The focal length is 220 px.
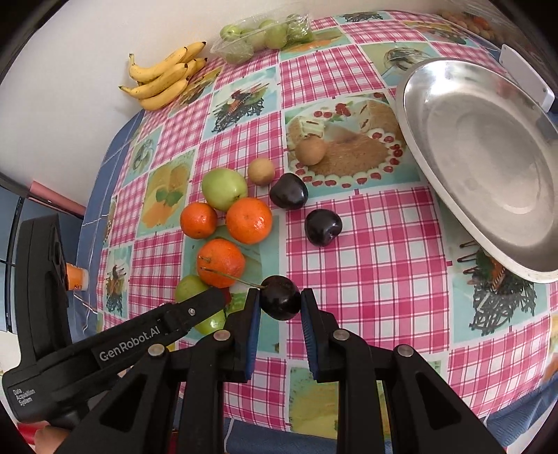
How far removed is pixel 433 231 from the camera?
125 mm

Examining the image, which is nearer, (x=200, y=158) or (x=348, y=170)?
(x=348, y=170)

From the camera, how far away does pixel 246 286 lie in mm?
177

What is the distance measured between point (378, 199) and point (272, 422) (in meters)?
0.20

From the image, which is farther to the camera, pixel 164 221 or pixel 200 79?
pixel 200 79

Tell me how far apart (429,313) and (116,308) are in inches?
16.00

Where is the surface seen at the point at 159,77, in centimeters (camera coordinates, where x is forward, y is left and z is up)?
(32.2, 26.7, 36.6)

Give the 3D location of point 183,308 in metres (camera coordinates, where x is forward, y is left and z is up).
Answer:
(0.122, 0.060, -0.044)

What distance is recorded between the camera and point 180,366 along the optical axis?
0.203ft

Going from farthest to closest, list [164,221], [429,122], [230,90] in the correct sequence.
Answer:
[230,90]
[164,221]
[429,122]

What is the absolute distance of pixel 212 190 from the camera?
7.00 inches

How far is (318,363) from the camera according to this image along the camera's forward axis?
0.211 ft

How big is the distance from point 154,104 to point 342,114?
0.46 m

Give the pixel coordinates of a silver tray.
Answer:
[488,157]

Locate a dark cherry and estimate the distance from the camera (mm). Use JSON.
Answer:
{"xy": [280, 297], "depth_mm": 111}

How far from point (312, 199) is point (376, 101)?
130 mm

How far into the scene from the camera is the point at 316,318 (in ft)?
0.28

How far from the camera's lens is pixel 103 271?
31.8 centimetres

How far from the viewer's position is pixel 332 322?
8.6 cm
